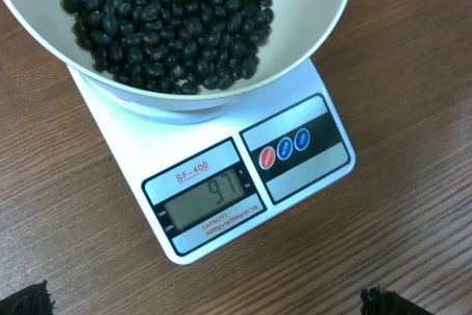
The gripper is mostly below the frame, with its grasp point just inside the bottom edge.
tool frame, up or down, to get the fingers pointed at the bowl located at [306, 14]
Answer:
It's up.
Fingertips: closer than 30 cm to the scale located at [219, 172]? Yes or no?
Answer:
yes
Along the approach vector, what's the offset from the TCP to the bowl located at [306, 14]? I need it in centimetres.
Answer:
It's 13.4 cm.
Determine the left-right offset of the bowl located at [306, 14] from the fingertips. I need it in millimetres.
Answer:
Maybe 49 mm to the right.
